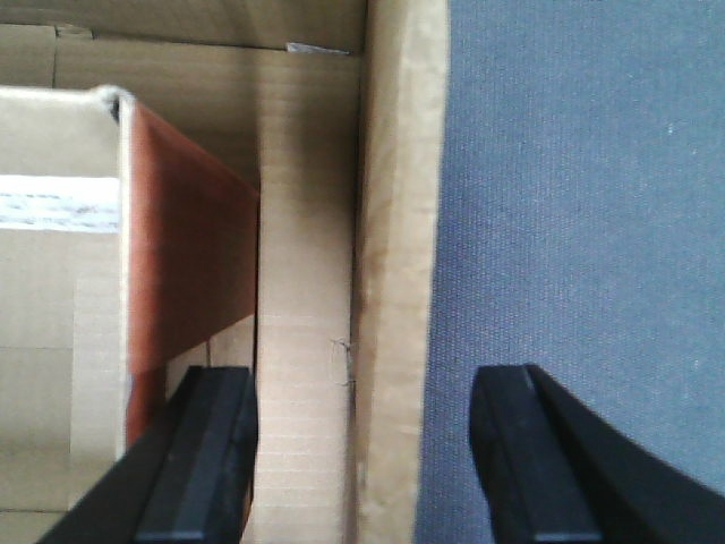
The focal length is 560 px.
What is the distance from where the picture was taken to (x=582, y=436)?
79 millimetres

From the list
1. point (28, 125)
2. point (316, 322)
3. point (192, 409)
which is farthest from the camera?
point (316, 322)

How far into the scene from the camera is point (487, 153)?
10.38 inches

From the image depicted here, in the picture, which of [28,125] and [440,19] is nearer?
[440,19]

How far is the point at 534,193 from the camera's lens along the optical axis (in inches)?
10.28

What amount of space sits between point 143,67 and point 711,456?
12.37 inches

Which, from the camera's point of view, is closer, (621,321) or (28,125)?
(28,125)

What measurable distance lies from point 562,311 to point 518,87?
4.18 inches

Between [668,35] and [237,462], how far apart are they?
0.272 meters

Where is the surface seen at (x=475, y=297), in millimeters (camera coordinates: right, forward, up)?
(52, 258, -20)

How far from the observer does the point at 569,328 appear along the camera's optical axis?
10.31 inches

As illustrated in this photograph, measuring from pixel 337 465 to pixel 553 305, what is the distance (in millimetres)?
123

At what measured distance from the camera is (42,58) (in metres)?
0.252

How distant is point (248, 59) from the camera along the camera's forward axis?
259 millimetres

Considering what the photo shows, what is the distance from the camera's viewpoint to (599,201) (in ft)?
0.856

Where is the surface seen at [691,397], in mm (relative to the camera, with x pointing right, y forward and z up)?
(151, 258, -65)

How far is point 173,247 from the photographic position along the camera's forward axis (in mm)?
122

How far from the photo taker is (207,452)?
8.1cm

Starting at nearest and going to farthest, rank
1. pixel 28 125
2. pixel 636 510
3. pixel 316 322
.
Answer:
1. pixel 636 510
2. pixel 28 125
3. pixel 316 322

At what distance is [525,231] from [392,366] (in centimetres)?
20.6

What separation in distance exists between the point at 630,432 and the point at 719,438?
41 millimetres

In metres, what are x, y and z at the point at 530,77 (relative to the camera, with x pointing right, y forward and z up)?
(0.079, 0.263, 0.082)
